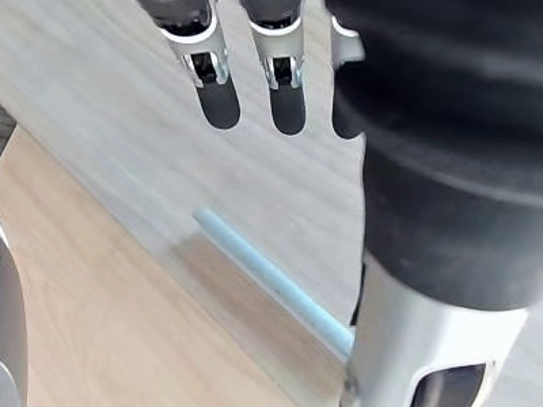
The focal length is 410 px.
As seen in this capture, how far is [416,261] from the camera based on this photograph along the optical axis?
57 millimetres

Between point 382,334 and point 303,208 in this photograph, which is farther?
point 303,208

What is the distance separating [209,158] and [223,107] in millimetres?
138

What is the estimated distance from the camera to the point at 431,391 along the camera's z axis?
2.68 inches

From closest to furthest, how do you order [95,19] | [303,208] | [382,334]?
[382,334] → [303,208] → [95,19]

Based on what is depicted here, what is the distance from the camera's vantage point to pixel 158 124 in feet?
1.123

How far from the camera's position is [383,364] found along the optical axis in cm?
7.2

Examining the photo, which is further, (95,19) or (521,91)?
(95,19)

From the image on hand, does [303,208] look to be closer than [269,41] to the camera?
No

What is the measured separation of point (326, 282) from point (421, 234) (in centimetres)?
21.7

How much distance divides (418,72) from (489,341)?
4.3 cm

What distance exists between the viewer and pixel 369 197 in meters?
0.062

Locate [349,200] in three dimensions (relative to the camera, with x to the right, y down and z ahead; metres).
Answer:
(0.055, -0.002, 0.282)

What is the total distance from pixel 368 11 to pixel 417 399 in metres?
0.063

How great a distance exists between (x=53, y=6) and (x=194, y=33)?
34.2cm

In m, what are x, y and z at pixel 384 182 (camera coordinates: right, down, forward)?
(0.016, -0.003, 0.056)

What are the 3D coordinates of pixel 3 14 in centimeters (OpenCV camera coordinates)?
(-24.1, -17.3, 42.0)

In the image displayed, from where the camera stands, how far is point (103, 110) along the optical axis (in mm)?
357

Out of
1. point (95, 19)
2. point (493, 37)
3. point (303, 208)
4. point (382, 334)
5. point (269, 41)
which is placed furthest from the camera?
point (95, 19)

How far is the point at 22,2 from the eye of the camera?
16.59 inches

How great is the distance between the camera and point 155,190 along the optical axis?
32.0cm

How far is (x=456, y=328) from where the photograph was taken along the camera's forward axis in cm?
6.0
